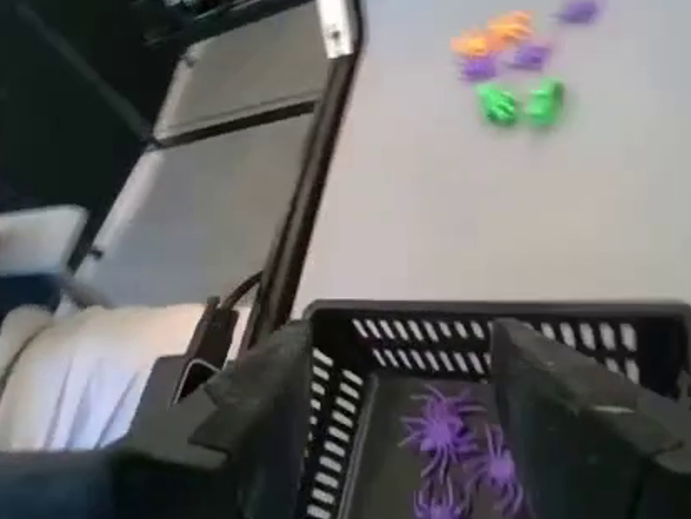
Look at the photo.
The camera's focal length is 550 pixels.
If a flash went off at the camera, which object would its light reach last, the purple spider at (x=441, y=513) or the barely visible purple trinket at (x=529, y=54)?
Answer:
The barely visible purple trinket
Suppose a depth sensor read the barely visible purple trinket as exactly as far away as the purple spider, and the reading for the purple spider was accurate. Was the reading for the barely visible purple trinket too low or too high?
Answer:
Too low
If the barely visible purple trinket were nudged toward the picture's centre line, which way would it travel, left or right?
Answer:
Left
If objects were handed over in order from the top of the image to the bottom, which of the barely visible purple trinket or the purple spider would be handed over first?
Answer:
The barely visible purple trinket
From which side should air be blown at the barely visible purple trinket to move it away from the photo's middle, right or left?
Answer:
Left
